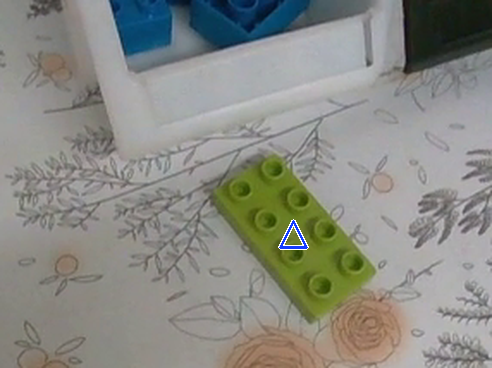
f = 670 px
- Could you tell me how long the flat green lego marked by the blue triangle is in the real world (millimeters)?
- It's 64 mm long.
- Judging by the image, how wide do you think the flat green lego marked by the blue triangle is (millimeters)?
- Close to 33 mm.
